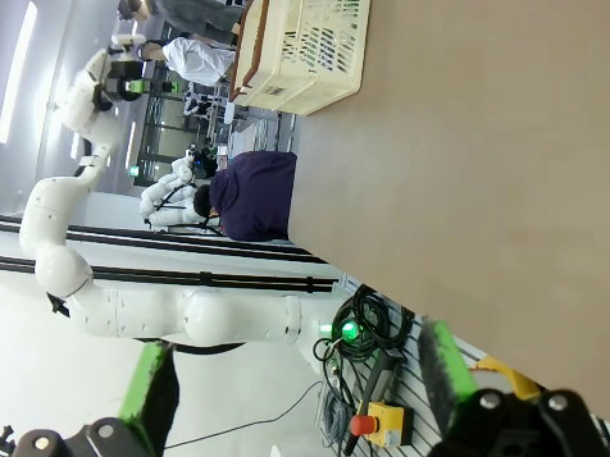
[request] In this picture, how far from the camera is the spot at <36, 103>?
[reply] Approximately 286 centimetres.
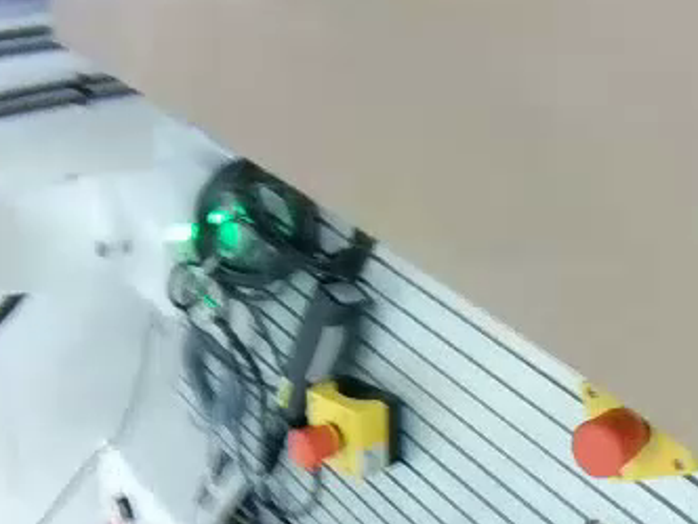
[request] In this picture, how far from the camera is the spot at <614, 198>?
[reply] Approximately 35 centimetres.
